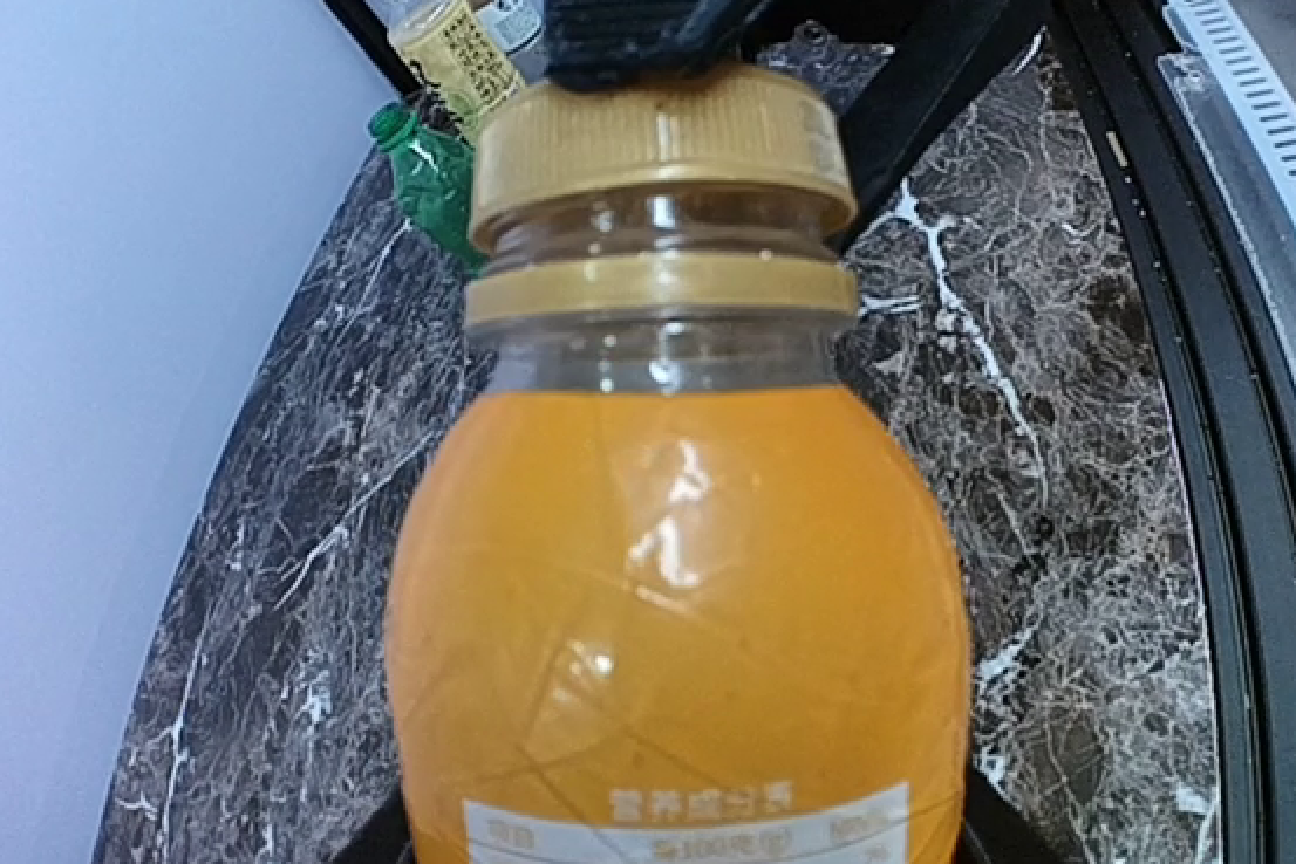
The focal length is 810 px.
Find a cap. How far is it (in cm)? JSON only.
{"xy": [737, 125], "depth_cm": 6.6}
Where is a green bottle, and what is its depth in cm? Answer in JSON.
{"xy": [430, 160], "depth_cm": 47.9}
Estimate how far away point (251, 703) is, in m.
0.439
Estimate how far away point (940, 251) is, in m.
0.403
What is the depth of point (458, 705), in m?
0.057
